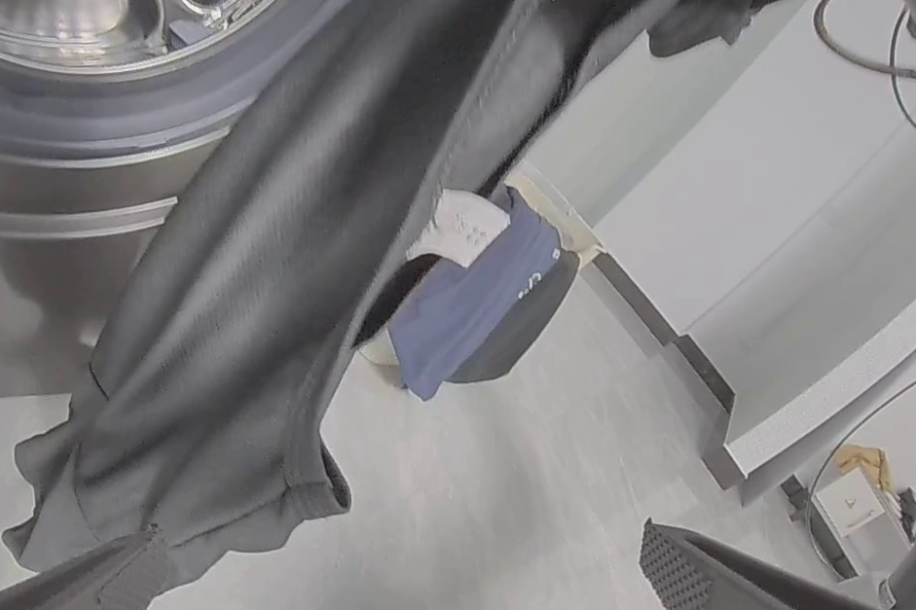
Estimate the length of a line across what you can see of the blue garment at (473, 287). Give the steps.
True size ≈ 28.0 cm
Opposite edges: (400, 370), (537, 216)
Apparent size = √((537 − 400)² + (370 − 216)²) = 206 px
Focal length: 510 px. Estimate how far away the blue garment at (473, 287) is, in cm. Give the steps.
Depth = focal length × true size / apparent size = 510 × 28.0 / 206 = 69.3 cm
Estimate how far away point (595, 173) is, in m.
1.978
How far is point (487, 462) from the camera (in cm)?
82.7
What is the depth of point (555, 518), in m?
0.832
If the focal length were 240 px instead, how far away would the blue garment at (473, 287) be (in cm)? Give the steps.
Depth = focal length × true size / apparent size = 240 × 28.0 / 206 = 32.6 cm
